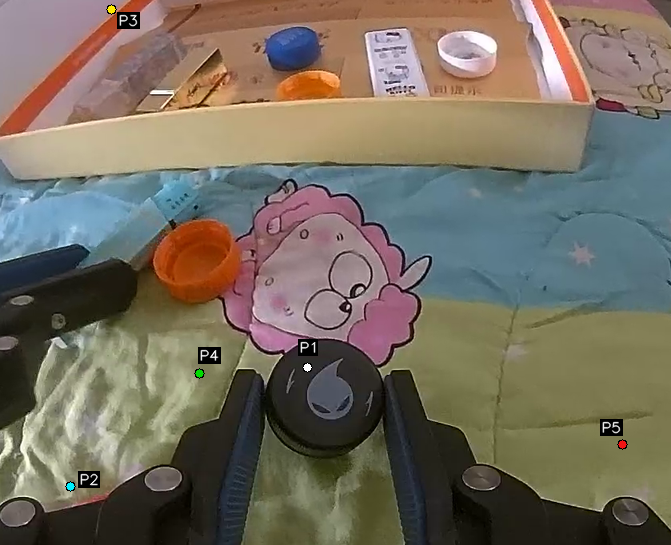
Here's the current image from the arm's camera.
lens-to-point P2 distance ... 13 cm.
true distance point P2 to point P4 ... 6 cm.
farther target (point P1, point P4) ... Point P4.
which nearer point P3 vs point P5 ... Point P5.
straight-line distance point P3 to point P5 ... 55 cm.
